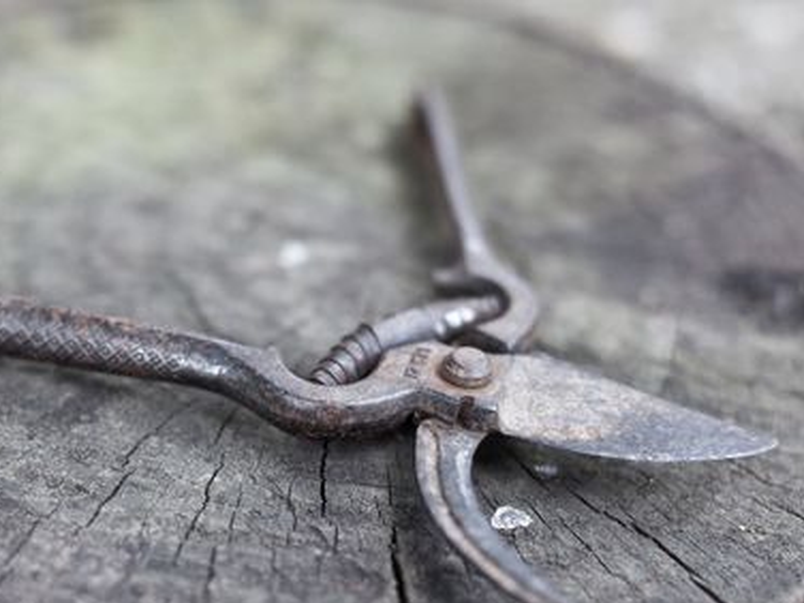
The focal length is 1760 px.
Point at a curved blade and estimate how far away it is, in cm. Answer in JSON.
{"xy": [610, 418], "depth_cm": 36.7}
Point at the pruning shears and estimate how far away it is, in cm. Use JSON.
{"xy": [364, 373], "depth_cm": 38.1}
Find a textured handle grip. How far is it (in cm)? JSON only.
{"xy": [131, 351], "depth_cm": 37.7}
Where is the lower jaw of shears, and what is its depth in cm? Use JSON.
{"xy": [471, 522], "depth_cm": 33.9}
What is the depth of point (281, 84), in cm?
54.2
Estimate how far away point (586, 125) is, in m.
0.530
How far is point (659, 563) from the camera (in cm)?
35.2
